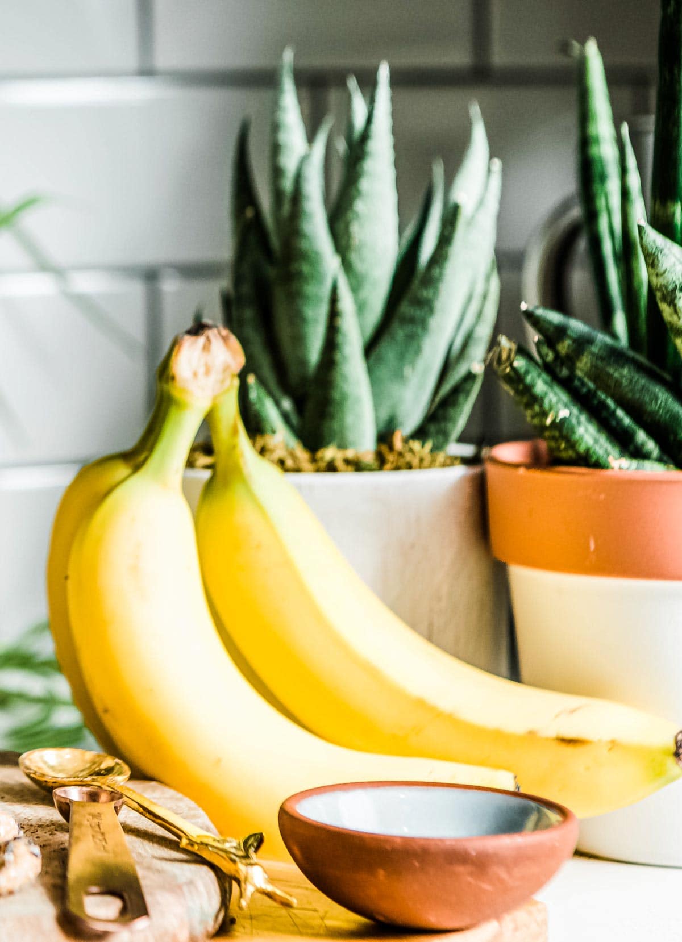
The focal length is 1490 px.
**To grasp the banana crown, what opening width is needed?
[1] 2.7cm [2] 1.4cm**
1

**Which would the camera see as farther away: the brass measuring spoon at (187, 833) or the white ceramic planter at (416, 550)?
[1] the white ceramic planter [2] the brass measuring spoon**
1

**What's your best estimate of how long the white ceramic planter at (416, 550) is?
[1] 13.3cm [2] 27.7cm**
1

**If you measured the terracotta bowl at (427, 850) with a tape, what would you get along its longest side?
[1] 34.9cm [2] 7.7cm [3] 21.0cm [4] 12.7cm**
2

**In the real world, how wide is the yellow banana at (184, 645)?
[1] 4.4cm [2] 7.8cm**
1

